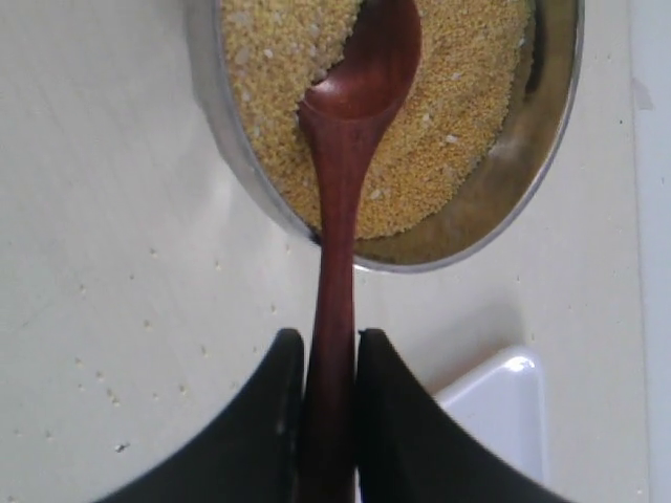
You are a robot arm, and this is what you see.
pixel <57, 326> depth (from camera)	16.1 cm
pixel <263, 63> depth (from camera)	13.2 cm
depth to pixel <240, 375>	20.1 cm
